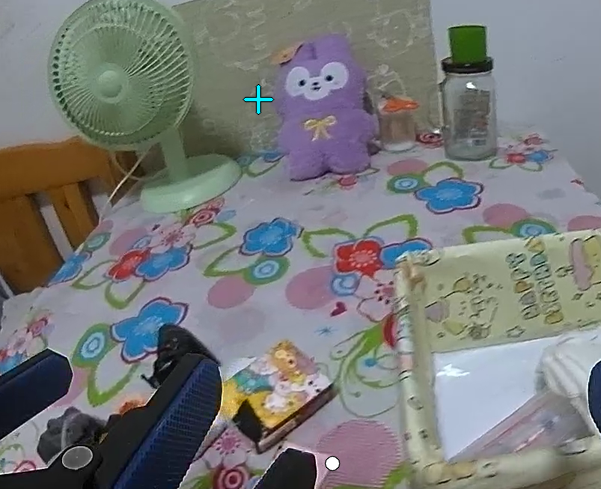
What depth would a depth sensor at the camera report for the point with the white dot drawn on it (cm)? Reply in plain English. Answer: 27.5 cm.
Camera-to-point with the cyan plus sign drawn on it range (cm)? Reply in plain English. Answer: Its depth is about 74.8 cm.
